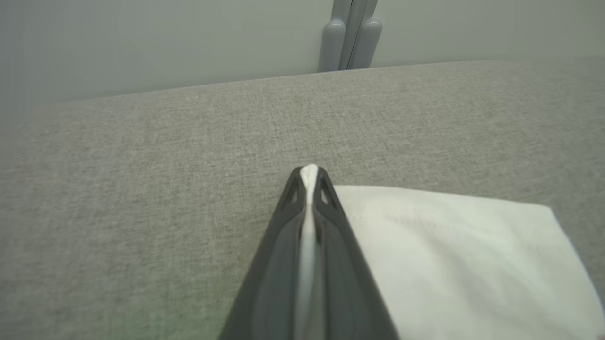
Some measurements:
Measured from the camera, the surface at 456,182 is 11.1 cm away.
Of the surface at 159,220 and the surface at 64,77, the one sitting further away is the surface at 64,77.
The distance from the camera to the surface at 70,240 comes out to 8.5 cm.
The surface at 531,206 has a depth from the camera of 10.7 cm.
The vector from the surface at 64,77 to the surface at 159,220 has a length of 38.3 cm.
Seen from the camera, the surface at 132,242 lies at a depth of 8.6 cm.
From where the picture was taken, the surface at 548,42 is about 47.5 cm away.
